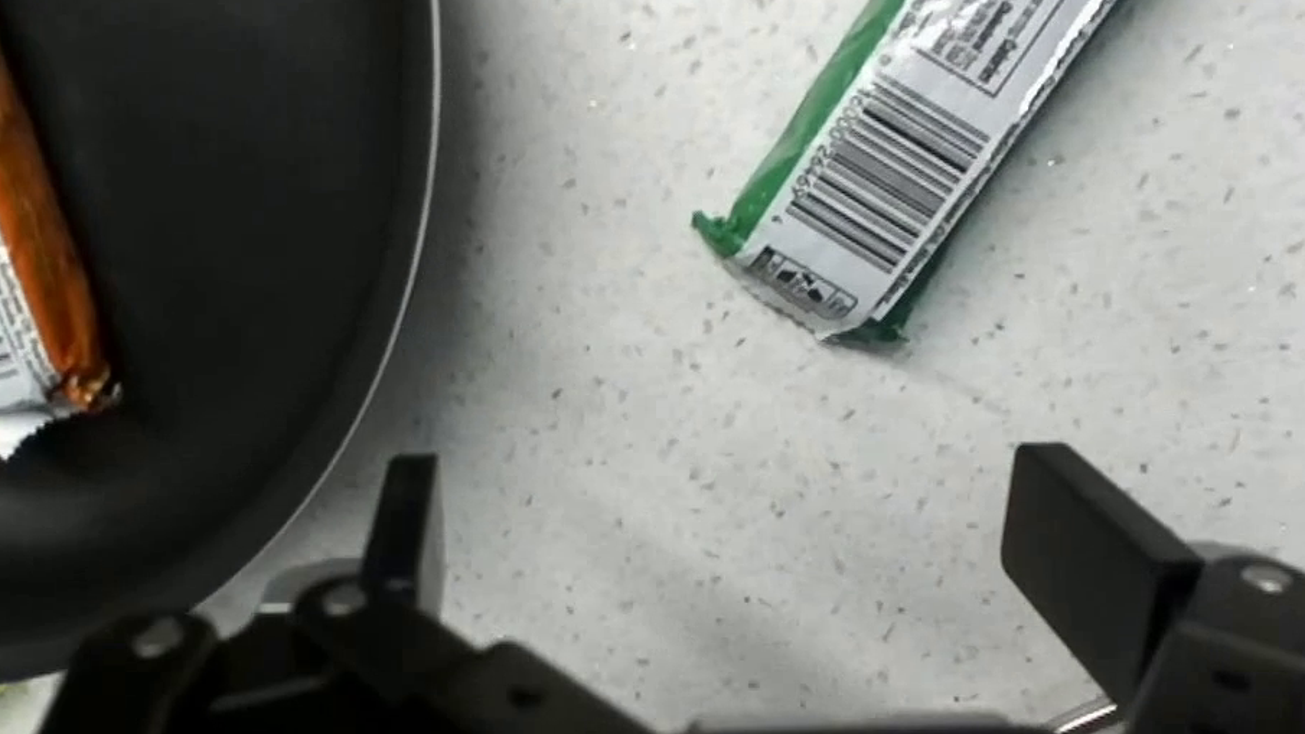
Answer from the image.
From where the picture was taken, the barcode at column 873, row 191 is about 8.2 inches away.
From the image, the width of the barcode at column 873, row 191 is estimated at 1.0 inches.
